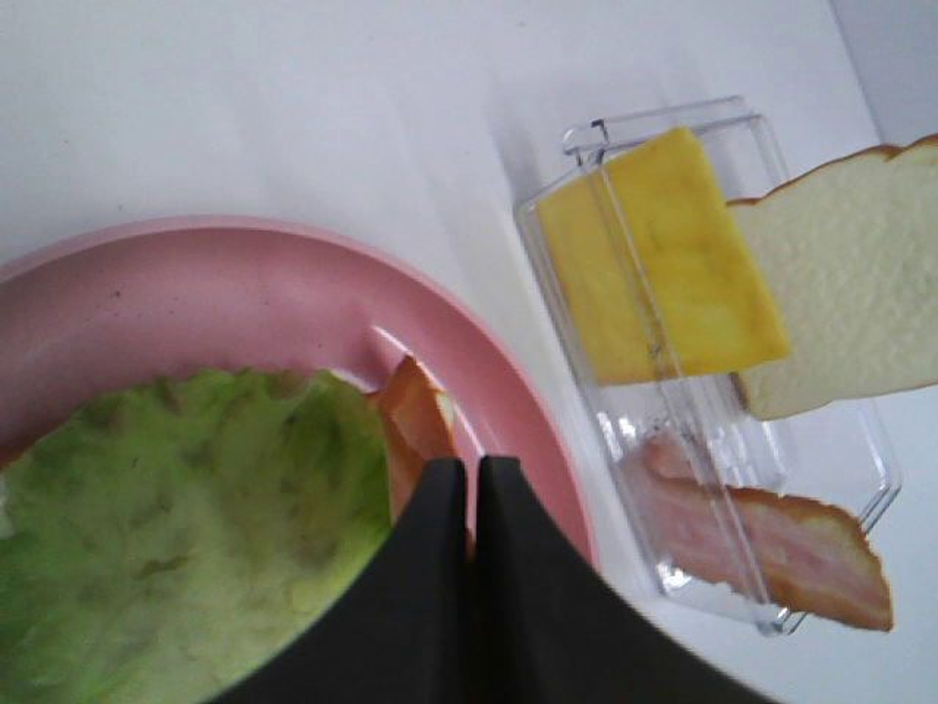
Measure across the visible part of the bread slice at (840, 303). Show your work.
Actual span ≈ 10.3 cm
Opposite edges: (834, 161), (844, 397)
Span in pixels = sqrt((844 - 834)^2 + (397 - 161)^2) = 236 px
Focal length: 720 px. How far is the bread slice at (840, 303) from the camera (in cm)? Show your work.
Distance from the camera = focal length * actual span / span in pixels = 720 * 10.3 / 236 = 31.4 cm
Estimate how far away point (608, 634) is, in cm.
7.0
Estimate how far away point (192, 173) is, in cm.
21.3
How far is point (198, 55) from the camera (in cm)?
22.1
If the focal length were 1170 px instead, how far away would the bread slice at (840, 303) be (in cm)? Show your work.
Distance from the camera = focal length * actual span / span in pixels = 1170 * 10.3 / 236 = 51.1 cm
